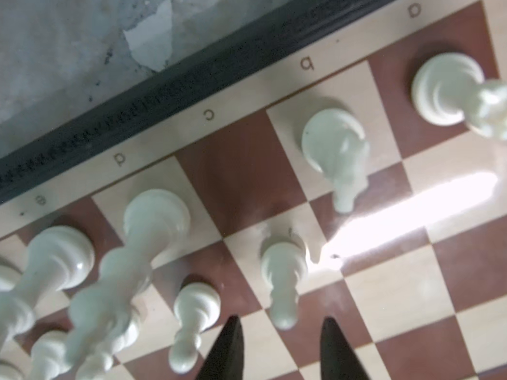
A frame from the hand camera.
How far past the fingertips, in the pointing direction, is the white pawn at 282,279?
0.5 inches along the approach axis.
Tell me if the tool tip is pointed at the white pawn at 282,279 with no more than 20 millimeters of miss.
yes
